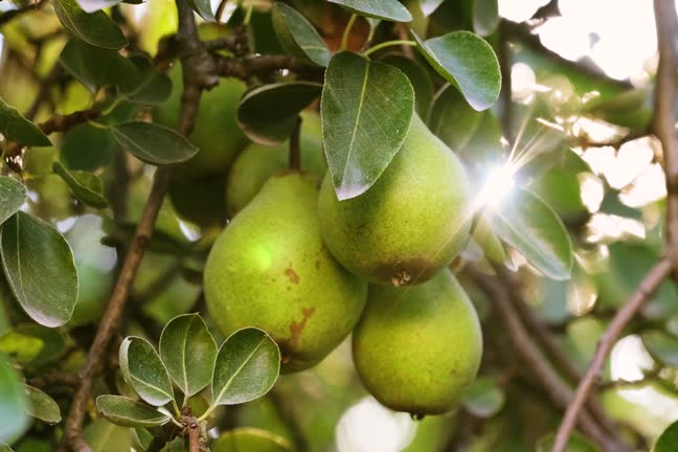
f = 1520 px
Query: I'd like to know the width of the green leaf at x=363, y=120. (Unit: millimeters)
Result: 36 millimetres
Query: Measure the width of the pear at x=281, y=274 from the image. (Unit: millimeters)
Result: 77 millimetres
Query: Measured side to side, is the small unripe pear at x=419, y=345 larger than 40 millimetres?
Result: yes
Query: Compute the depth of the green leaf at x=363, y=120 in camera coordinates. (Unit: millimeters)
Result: 622 millimetres
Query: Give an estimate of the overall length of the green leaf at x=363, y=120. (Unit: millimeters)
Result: 56 millimetres
